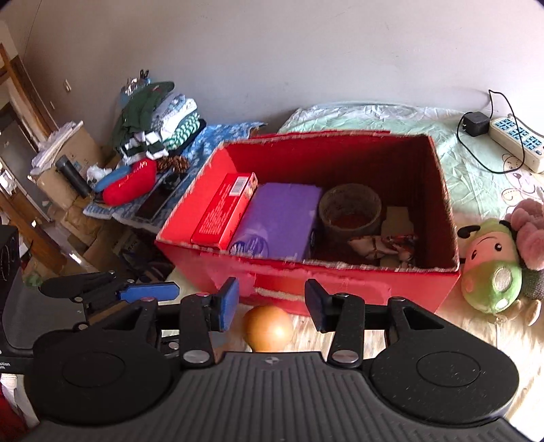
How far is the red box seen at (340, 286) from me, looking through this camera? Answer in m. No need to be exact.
From where the picture was taken, the red box seen at (340, 286) is about 0.19m away.

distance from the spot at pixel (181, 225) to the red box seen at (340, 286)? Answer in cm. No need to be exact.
The 3D distance between the spot at pixel (181, 225) and the red box seen at (340, 286) comes to 20cm.

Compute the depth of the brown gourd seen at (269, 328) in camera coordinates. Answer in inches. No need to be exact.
Along the camera's viewing axis, the brown gourd seen at (269, 328) is 9in out.

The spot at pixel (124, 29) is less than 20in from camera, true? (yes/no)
no

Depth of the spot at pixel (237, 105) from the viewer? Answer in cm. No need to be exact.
The camera sees the spot at pixel (237, 105) at a depth of 76cm.

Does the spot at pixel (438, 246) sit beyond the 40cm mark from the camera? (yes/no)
no

